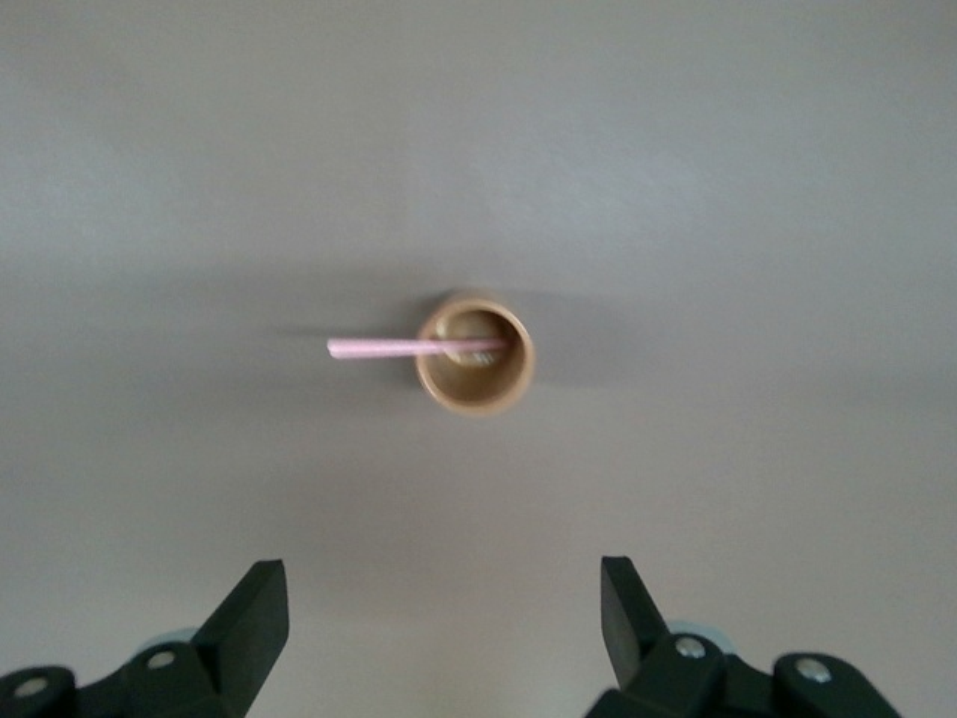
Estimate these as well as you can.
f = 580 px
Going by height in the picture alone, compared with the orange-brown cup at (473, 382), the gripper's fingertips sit lower.
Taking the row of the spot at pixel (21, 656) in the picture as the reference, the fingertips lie above it.
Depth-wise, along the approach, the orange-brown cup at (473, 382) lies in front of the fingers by 32 cm.
